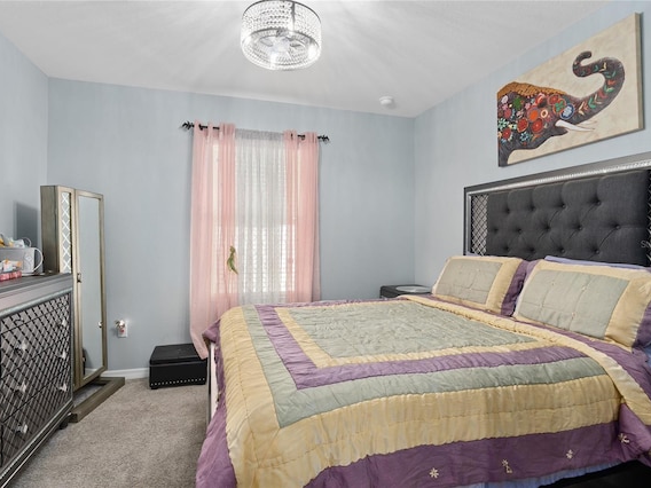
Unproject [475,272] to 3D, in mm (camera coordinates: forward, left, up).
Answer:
(2393, -981, -184)

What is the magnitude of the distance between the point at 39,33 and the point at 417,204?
3328 millimetres

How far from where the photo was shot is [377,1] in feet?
6.36

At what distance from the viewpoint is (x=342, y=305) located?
92.1 inches

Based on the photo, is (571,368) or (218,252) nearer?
(571,368)

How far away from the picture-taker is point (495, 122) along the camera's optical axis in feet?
9.08

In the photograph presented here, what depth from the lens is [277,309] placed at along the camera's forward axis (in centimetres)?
218

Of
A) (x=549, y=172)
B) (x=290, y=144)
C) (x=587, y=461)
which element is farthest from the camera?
(x=290, y=144)

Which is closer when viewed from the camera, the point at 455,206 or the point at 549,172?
the point at 549,172

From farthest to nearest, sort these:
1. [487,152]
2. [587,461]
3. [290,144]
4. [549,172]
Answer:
1. [290,144]
2. [487,152]
3. [549,172]
4. [587,461]

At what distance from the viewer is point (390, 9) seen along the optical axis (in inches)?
79.1

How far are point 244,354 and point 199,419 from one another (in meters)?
1.24

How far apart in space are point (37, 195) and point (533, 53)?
3.73 meters

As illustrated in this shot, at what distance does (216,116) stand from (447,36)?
1994 millimetres

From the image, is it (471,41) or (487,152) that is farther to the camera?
(487,152)

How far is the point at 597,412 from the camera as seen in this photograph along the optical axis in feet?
4.25

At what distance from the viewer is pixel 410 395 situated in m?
1.12

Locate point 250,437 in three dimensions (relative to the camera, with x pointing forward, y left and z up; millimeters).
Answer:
(947, 199, -511)

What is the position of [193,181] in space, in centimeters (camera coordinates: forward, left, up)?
(310, 115, 54)

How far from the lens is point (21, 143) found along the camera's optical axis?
8.09 feet

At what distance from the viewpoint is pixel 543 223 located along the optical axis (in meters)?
2.30

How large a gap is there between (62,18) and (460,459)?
9.76ft

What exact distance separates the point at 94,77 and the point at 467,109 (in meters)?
3.07
